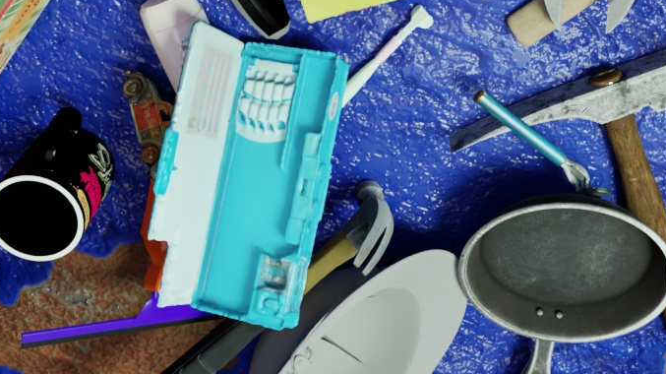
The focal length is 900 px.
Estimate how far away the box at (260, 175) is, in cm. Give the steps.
Opposite edges: (274, 44), (211, 313)
True size ≈ 21.9 cm
Apparent size = √((274 − 211)² + (313 − 44)²) = 276 px
Depth = focal length × true size ÷ apparent size = 900 × 21.9 ÷ 276 = 71.4 cm
